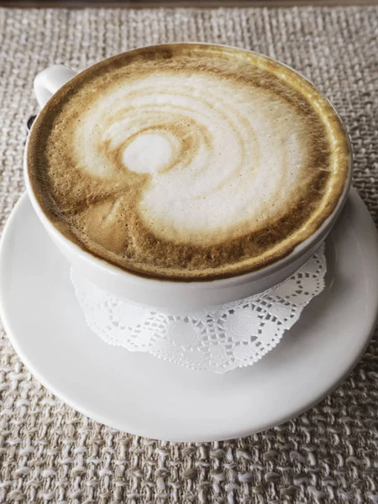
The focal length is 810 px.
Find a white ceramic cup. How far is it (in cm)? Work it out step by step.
Position in the image: (158, 286)
Endpoints: (27, 183), (261, 291)
Size in the image = √((261 − 27)² + (291 − 183)²) = 258 px
Physical size ≈ 8.4 cm
Distance from the camera = focal length × physical size / size in the image = 810 × 8.4 / 258 = 26.4 cm
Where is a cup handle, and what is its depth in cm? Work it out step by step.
Position in the image: (51, 81)
Endpoints: (35, 97), (66, 66)
Size in the image = √((66 − 35)² + (97 − 66)²) = 44 px
Physical size ≈ 1.7 cm
Distance from the camera = focal length × physical size / size in the image = 810 × 1.7 / 44 = 31.3 cm
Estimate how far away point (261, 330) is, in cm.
29.7
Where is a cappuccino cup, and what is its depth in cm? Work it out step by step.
Position in the image: (186, 171)
Endpoints: (24, 161), (349, 181)
Size in the image = √((349 − 24)² + (181 − 161)²) = 326 px
Physical size ≈ 11.3 cm
Distance from the camera = focal length × physical size / size in the image = 810 × 11.3 / 326 = 28.1 cm
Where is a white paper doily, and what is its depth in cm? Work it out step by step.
Position in the image: (205, 328)
Endpoints: (94, 331), (321, 291)
Size in the image = √((321 − 94)² + (331 − 291)²) = 230 px
Physical size ≈ 8.5 cm
Distance from the camera = focal length × physical size / size in the image = 810 × 8.5 / 230 = 29.9 cm
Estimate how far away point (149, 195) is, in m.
0.274
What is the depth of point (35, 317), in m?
0.303
